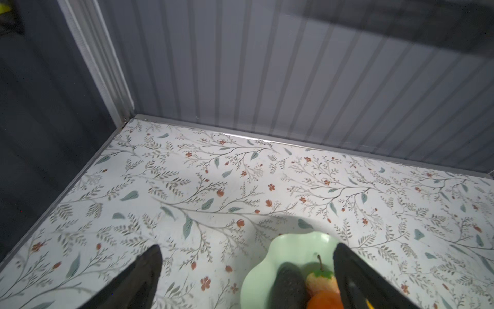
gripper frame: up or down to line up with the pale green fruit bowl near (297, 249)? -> down
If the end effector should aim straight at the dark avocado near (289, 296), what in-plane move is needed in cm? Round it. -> right by 6 centimeters, down by 18 centimeters
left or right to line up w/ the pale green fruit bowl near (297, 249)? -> right
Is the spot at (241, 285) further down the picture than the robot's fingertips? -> yes
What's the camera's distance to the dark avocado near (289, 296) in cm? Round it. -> 24 centimeters
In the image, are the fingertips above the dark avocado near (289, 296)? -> yes
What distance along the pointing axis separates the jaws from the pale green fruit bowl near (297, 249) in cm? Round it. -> 12 centimeters
